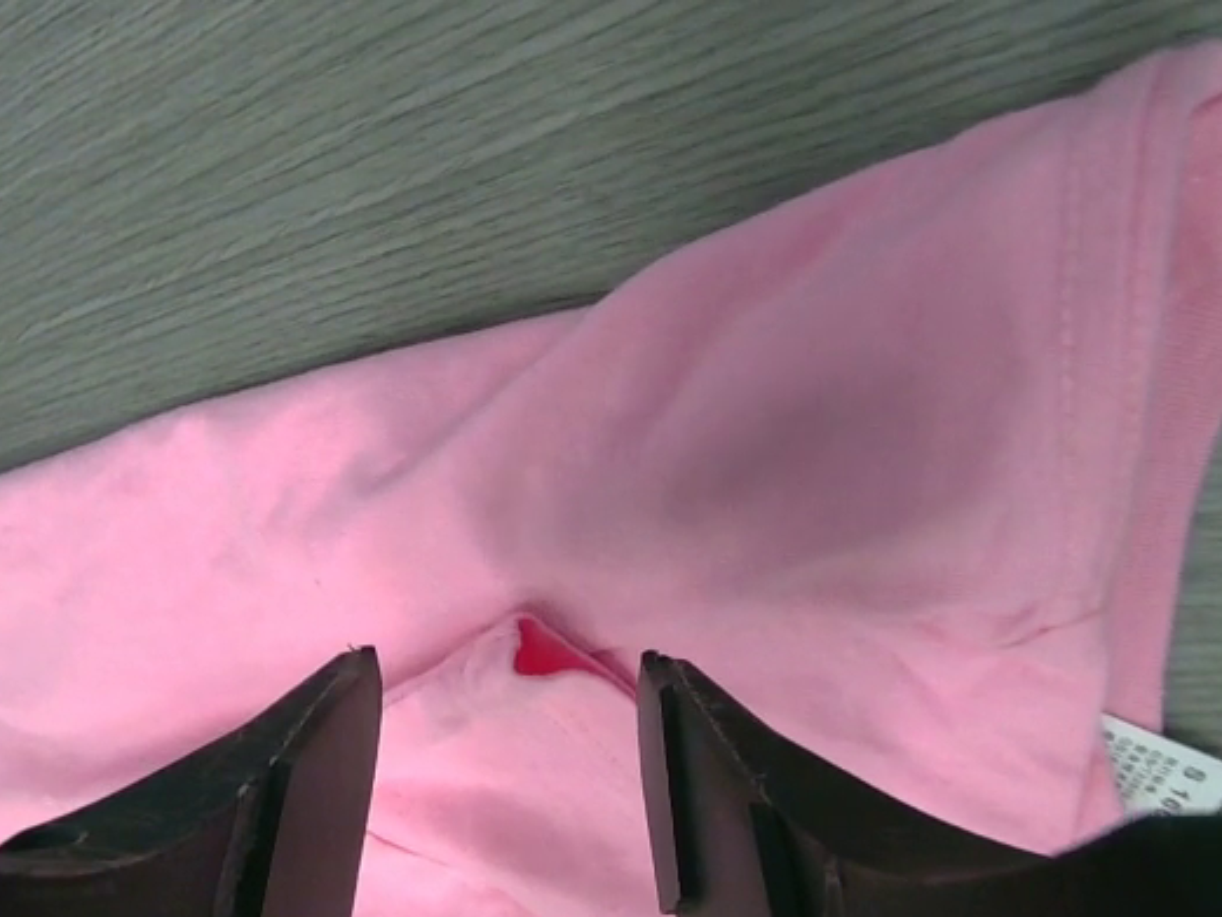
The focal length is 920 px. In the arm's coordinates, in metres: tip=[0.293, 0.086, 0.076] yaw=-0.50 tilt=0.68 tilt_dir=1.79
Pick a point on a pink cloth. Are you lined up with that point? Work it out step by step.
Pink cloth: pixel (864, 458)
Spot straight below the gripper: (602, 591)
Error right in the picture ~ 0.046 m
Error up in the picture ~ 0.035 m
Picture right, in the arm's axes = (cos(yaw), sin(yaw)) = (cos(-0.50), sin(-0.50)) = (0.878, -0.479)
Picture up, in the arm's axes = (-sin(yaw), cos(yaw)) = (0.479, 0.878)
Move = error right * picture right + error up * picture up = 0.046 * (0.878, -0.479) + 0.035 * (0.479, 0.878) = (0.057, 0.009) m
Target = tip + move = (0.293, 0.086) + (0.057, 0.009) = (0.350, 0.095) m
Distance to move = sqrt(0.057**2 + 0.009**2) = 0.058 m
Lined up (within 0.02 m)? 0.058 >= 0.02, so no
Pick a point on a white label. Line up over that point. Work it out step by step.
White label: pixel (1166, 775)
Spot straight below the gripper: (602, 591)
Error right in the picture ~ 0.102 m
Error up in the picture ~ -0.024 m
Picture right, in the arm's axes = (cos(yaw), sin(yaw)) = (cos(-0.50), sin(-0.50)) = (0.878, -0.479)
Picture up, in the arm's axes = (-sin(yaw), cos(yaw)) = (0.479, 0.878)
Move = error right * picture right + error up * picture up = 0.102 * (0.878, -0.479) + (-0.024) * (0.479, 0.878) = (0.078, -0.070) m
Target = tip + move = (0.293, 0.086) + (0.078, -0.070) = (0.371, 0.016) m
Distance to move = sqrt(0.078**2 + (-0.070)**2) = 0.105 m
Lined up already (within 0.02 m)? 0.105 >= 0.02, so no
